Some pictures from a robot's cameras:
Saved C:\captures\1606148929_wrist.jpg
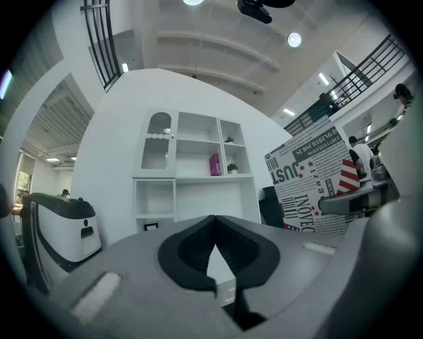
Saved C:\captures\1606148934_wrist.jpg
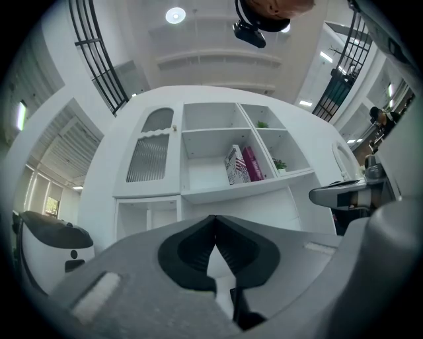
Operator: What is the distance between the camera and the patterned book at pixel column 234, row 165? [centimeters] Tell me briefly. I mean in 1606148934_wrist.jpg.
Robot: Roughly 54.7 centimeters from the viewpoint.
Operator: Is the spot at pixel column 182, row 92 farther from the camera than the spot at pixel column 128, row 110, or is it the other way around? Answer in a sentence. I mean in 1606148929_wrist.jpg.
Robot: The spot at pixel column 182, row 92 is deeper.
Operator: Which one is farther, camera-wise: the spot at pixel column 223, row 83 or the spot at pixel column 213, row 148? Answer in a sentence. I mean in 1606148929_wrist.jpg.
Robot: It would be the spot at pixel column 223, row 83.
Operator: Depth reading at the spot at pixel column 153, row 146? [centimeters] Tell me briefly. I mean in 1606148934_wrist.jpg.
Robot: Looks like 43.1 centimeters.
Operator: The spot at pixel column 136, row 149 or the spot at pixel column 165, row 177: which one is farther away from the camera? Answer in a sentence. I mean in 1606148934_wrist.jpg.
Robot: I'd go with the spot at pixel column 136, row 149.
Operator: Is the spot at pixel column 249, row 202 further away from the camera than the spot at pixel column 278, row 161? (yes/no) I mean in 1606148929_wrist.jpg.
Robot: Yes
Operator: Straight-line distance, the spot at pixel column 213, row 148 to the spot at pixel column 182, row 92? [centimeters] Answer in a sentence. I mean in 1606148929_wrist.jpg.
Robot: I'd say 119.2 centimeters.
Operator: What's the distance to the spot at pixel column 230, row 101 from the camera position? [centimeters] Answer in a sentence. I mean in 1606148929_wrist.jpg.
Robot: It's about 159.5 centimeters away.
